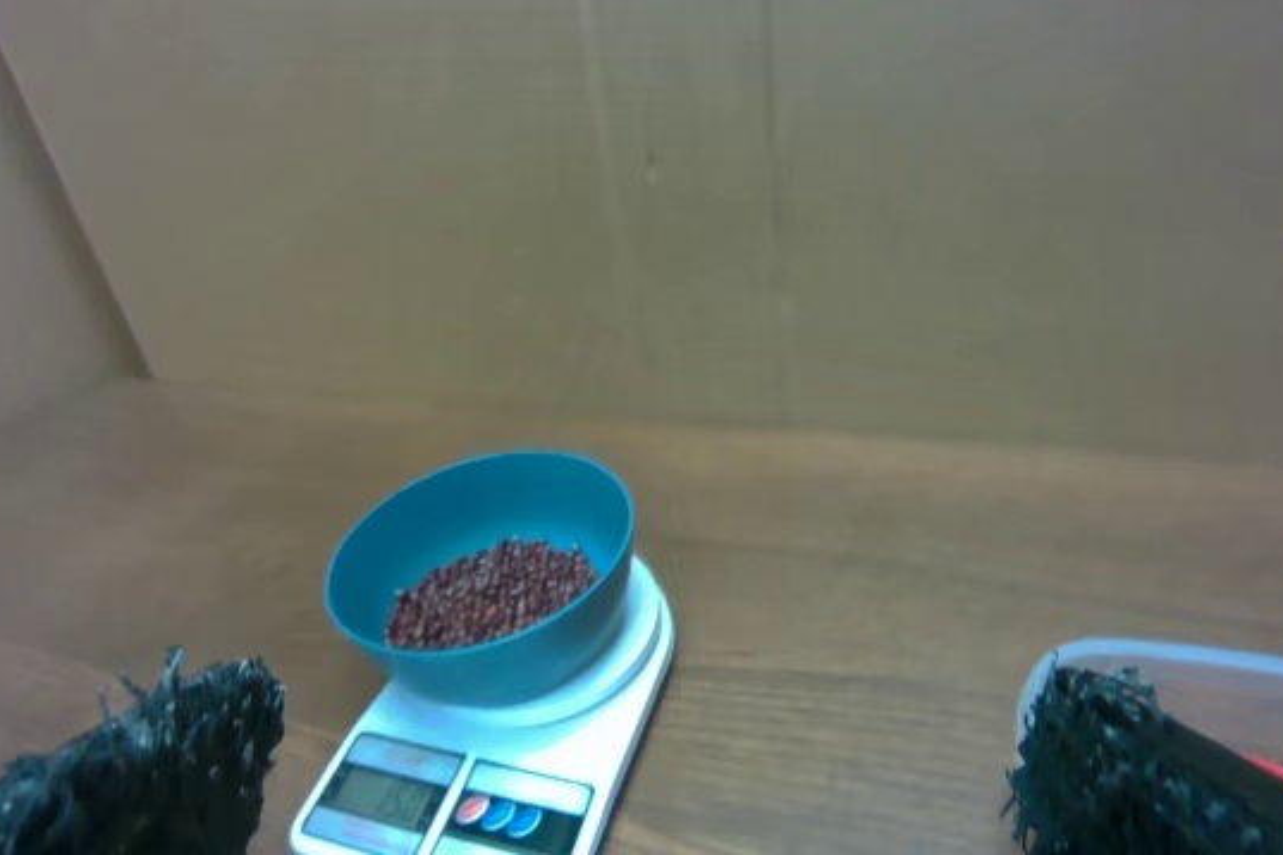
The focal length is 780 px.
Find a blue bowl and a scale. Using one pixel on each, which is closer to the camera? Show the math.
Blue bowl: pixel (531, 495), depth ≈ 50.2 cm
Scale: pixel (452, 779), depth ≈ 38.6 cm
Depths: 38.6 < 50.2
Closer to the camera: scale
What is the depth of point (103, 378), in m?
0.954
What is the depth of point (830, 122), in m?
0.539
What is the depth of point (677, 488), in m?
0.613
